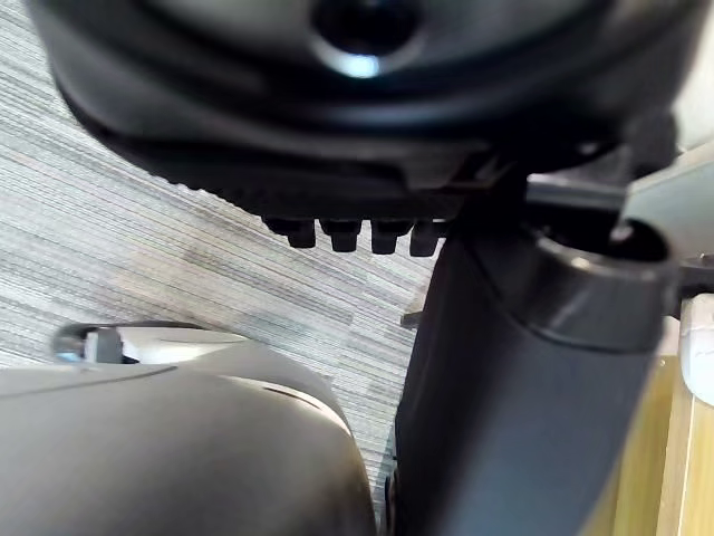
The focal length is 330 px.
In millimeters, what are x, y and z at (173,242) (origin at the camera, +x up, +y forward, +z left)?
(65, 499, 295)

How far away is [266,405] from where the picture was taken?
0.11 m

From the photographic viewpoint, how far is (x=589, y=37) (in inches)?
1.30

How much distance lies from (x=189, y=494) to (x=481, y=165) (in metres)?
0.09

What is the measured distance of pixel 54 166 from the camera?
452 mm

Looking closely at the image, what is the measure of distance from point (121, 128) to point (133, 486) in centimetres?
7.5

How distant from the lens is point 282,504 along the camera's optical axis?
83 mm

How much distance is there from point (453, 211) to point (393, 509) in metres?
0.06

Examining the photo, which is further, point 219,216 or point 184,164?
point 219,216

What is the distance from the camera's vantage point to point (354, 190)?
5.6 centimetres

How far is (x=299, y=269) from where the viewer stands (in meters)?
0.57

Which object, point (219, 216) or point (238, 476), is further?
point (219, 216)

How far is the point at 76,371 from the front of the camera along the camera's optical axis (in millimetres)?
127

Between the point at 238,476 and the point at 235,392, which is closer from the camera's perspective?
the point at 238,476

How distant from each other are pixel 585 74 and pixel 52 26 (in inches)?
2.35

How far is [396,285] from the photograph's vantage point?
0.64 m

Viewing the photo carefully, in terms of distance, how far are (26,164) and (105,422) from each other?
1.838ft

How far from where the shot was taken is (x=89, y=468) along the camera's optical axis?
7.7 cm

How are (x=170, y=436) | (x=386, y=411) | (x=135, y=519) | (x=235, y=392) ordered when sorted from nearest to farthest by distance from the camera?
(x=135, y=519), (x=170, y=436), (x=235, y=392), (x=386, y=411)

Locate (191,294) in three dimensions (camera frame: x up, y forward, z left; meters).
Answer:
(-0.011, 0.502, 0.270)

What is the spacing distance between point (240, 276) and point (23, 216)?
280 millimetres

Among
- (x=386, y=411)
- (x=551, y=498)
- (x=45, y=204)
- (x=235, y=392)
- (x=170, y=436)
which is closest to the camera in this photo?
(x=551, y=498)

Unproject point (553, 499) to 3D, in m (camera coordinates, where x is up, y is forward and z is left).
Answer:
(-0.029, 0.046, -0.025)
